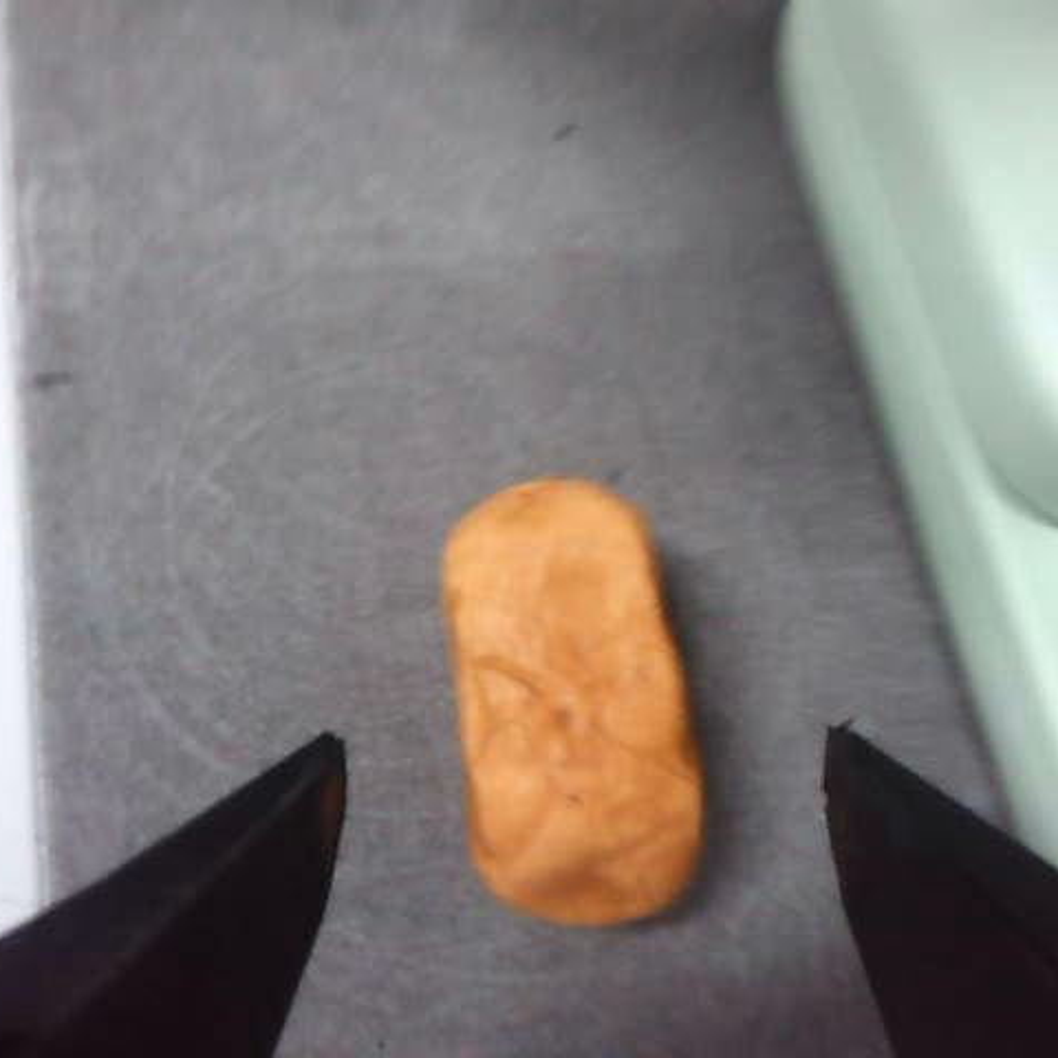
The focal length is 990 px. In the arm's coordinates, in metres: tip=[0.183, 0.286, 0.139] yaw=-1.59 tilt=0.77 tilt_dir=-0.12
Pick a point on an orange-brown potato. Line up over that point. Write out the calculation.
Orange-brown potato: pixel (583, 776)
Where the gripper would land: (546, 825)
Offset right in the image ≈ 0.007 m
Offset up in the image ≈ 0.009 m
Image right, in the arm's axes = (cos(yaw), sin(yaw)) = (cos(-1.59), sin(-1.59)) = (-0.019, -1.000)
Image up, in the arm's axes = (-sin(yaw), cos(yaw)) = (1.000, -0.019)
Move = offset right * image right + offset up * image up = 0.007 * (-0.019, -1.000) + 0.009 * (1.000, -0.019) = (0.009, -0.007) m
Target = tip + move = (0.183, 0.286) + (0.009, -0.007) = (0.192, 0.279) m
Length of the move = sqrt(0.009^2 + (-0.007)^2) = 0.011 m
Lined up already (within 0.02 m)? 0.011 < 0.02, so yes
